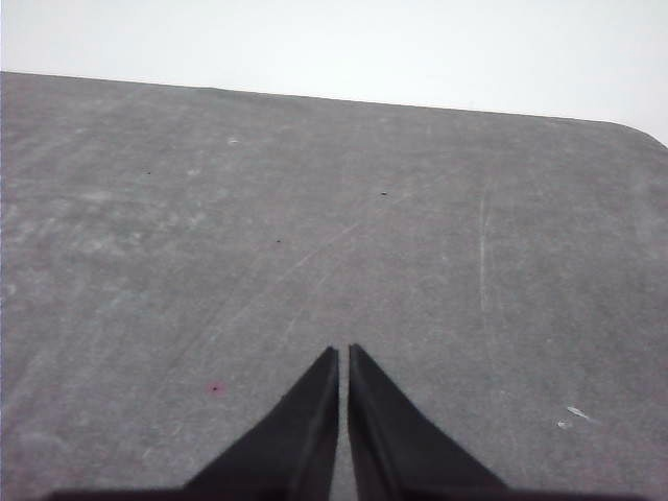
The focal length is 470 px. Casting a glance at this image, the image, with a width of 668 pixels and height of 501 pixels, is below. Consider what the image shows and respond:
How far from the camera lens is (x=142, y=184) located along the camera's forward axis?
0.437 metres

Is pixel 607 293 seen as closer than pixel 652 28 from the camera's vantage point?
Yes

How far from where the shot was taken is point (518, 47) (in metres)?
0.639

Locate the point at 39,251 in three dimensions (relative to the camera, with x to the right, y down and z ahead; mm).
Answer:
(-218, 1, 340)

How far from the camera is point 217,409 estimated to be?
0.241 meters

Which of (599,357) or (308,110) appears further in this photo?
(308,110)

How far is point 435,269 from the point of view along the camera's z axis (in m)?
0.357

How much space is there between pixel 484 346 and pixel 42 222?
0.342m

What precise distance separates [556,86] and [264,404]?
0.621 metres

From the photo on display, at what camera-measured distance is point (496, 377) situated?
10.72 inches

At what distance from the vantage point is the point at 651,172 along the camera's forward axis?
0.546 meters

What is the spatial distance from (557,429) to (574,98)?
567 millimetres

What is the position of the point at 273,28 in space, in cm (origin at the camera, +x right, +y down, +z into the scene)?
(-9.4, -30.0, 64.4)

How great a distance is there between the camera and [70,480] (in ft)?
0.674

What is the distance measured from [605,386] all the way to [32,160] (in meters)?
0.516

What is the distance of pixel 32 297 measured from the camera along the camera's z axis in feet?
0.983

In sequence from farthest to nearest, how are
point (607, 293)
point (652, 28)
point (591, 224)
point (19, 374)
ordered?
point (652, 28)
point (591, 224)
point (607, 293)
point (19, 374)

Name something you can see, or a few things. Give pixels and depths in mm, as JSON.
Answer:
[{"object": "grey tabletop", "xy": [314, 239], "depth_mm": 379}]
